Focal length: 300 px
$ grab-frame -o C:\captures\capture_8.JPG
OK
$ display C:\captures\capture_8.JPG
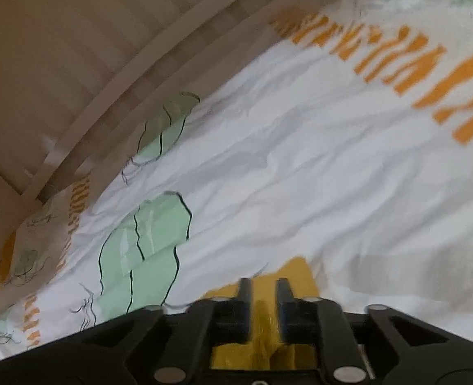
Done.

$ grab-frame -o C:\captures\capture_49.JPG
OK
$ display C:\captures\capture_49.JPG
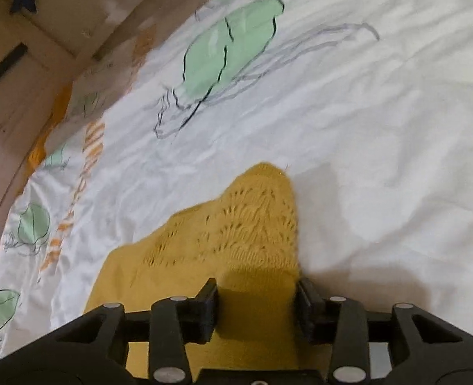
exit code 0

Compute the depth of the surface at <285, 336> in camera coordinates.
Estimated at 4.3 inches.
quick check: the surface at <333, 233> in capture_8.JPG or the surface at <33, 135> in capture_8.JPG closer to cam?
Pretty sure it's the surface at <333, 233> in capture_8.JPG.
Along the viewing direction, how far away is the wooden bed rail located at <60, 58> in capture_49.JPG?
About 47.7 inches from the camera.
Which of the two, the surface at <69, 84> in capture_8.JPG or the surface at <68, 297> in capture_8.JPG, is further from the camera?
The surface at <69, 84> in capture_8.JPG is farther.
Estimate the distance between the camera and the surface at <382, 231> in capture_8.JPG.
Roughly 6.9 inches.
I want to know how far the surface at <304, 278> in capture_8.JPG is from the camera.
About 7.1 inches.
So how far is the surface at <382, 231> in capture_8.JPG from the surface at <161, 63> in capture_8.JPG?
Roughly 38.7 inches.
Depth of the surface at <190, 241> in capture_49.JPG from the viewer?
Depth: 6.9 inches.
